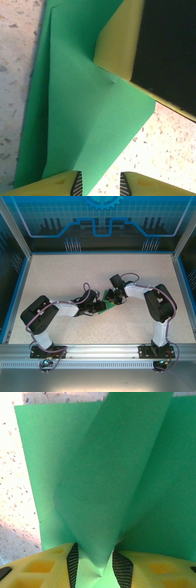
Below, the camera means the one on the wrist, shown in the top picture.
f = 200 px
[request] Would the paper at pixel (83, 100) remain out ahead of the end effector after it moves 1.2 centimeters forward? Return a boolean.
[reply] True
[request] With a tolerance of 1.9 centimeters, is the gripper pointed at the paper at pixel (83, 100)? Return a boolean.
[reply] False
